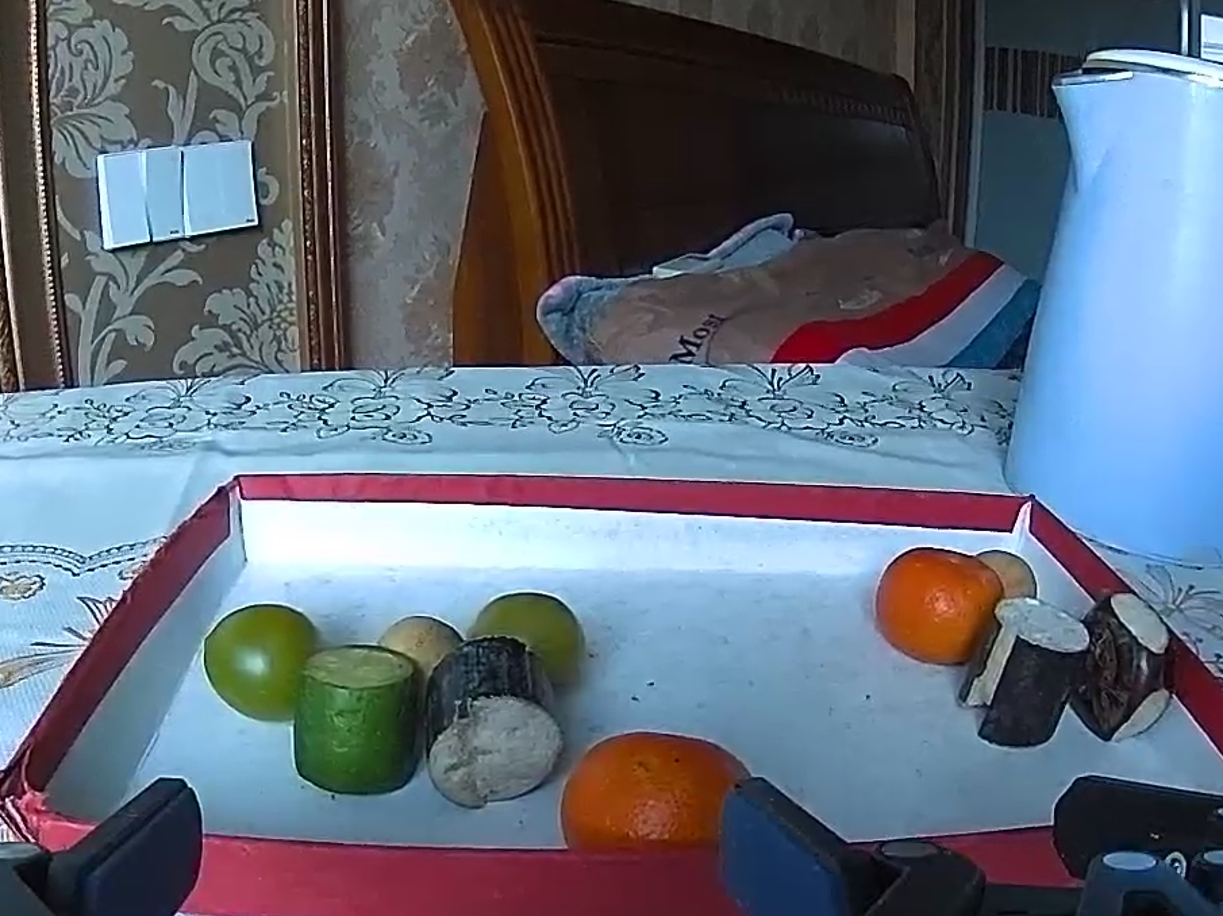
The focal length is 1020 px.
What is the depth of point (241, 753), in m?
0.27
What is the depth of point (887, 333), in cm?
122.3
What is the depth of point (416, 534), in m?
0.37
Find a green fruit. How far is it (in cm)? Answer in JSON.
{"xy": [258, 650], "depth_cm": 27.4}
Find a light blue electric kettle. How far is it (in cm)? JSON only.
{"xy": [1175, 357], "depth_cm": 36.1}
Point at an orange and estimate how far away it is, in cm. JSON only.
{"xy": [642, 789], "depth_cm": 20.5}
